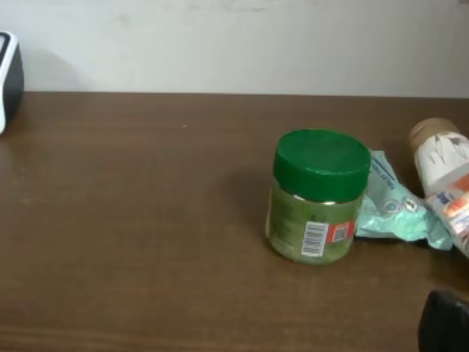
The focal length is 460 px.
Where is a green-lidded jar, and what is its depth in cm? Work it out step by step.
Pixel: (321, 162)
Edge pixels: (304, 262), (327, 131)
Size in the image = √((327 − 304)² + (262 − 131)²) = 133 px
Actual size ≈ 10.0 cm
Depth = focal length × actual size / size in the image = 460 × 10.0 / 133 = 34.6 cm
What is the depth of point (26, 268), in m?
0.342
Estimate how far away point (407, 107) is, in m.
0.606
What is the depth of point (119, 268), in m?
0.344
